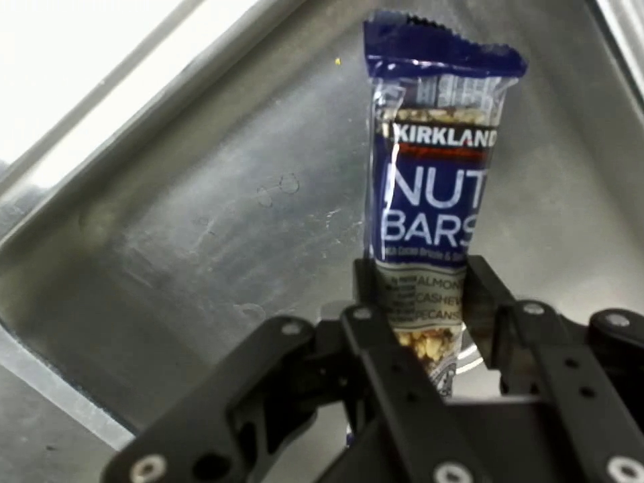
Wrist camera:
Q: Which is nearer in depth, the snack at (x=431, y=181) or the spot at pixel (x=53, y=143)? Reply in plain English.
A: In the depth comparison of the snack at (x=431, y=181) and the spot at pixel (x=53, y=143), the closer one is the snack at (x=431, y=181).
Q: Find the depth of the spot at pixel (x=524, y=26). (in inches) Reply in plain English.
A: The estimated depth of the spot at pixel (x=524, y=26) from the camera is 12.0 in.
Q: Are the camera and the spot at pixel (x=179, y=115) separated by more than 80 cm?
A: no
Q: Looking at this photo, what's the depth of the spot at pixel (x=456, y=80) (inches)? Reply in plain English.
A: The depth of the spot at pixel (x=456, y=80) is 5.1 in.
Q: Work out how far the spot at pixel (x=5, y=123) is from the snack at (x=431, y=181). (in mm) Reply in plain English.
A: The distance from the spot at pixel (x=5, y=123) to the snack at (x=431, y=181) is 209 mm.
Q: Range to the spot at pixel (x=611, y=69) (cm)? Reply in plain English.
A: Along the camera's viewing axis, the spot at pixel (x=611, y=69) is 22.4 cm out.
